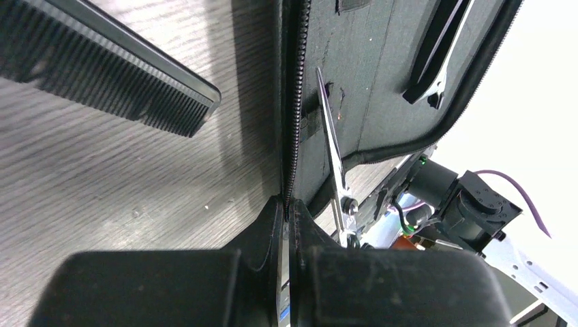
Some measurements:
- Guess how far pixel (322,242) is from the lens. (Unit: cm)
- 8.5 cm
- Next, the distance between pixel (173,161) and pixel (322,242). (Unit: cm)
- 6.2 cm
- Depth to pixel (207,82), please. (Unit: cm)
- 9.9 cm
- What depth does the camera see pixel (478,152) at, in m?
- 0.680 m
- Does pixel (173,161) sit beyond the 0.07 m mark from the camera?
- yes
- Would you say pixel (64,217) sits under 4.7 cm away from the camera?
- no
